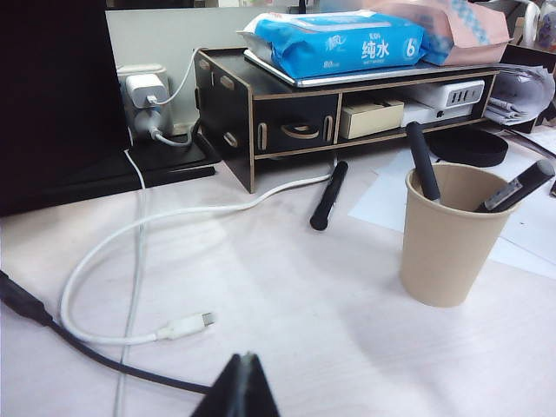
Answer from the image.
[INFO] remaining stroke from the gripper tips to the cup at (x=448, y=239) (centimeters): 16.1
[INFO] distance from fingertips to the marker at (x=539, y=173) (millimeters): 210
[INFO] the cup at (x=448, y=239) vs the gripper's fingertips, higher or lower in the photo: higher
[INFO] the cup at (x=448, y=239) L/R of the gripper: right
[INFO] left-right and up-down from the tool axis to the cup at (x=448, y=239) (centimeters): right: 11.8, down: 6.8
